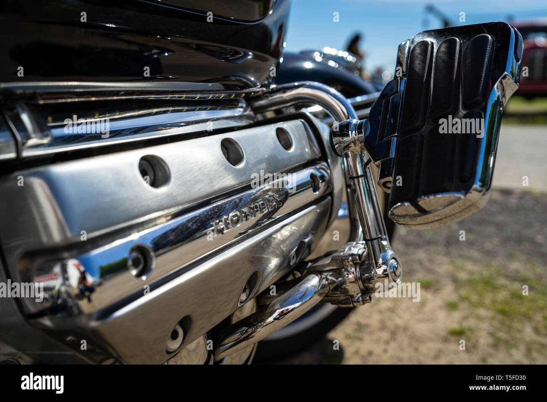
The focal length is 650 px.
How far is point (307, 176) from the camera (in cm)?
69.0
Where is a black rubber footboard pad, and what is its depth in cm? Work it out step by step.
Pixel: (442, 117)
Opposite edges: (417, 209), (461, 42)
Span in pixels = √((461 - 417)² + (209 - 42)²) = 173 px
Physical span ≈ 15.8 cm
Depth = focal length · physical span / span in pixels = 650 · 15.8 / 173 = 59.4 cm
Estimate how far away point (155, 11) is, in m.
0.581
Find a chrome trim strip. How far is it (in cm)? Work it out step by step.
Pixel: (182, 241)
Opposite edges: (27, 305), (328, 178)
Span in pixels = √((328 - 27)² + (305 - 178)²) = 327 px
Physical span ≈ 27.6 cm
Depth = focal length · physical span / span in pixels = 650 · 27.6 / 327 = 54.9 cm
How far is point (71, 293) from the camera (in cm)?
48.5
